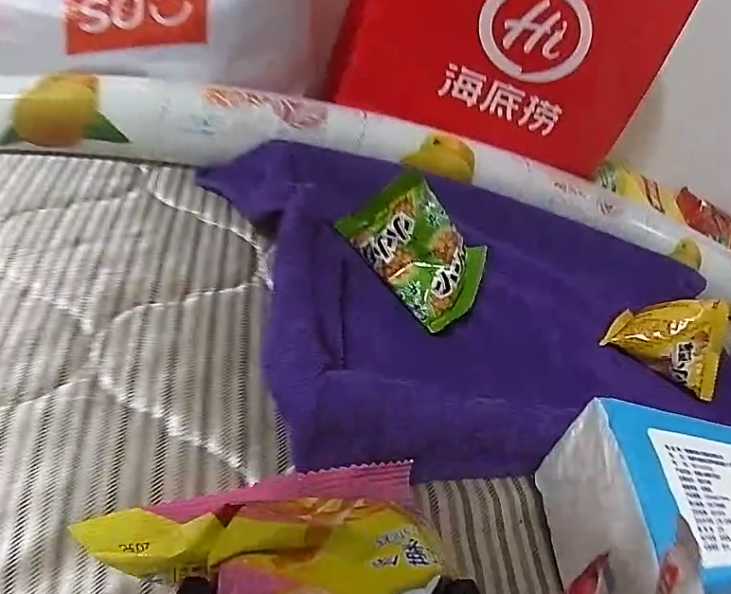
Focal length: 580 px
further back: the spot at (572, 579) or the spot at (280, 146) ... the spot at (280, 146)
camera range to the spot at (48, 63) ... 31.7 centimeters
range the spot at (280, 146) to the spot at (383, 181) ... 7.0 centimeters
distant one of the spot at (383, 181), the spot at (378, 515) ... the spot at (383, 181)
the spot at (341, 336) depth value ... 26.8 centimeters
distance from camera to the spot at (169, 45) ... 33.1 centimeters
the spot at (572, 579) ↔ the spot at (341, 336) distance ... 14.9 centimeters
